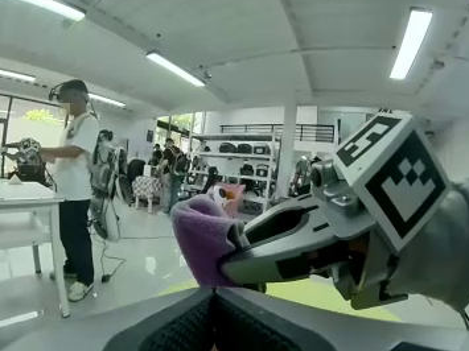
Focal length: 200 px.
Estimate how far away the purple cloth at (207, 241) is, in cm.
18.1
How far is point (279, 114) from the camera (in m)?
4.209
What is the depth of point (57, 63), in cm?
297.8
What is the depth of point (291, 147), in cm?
392.7
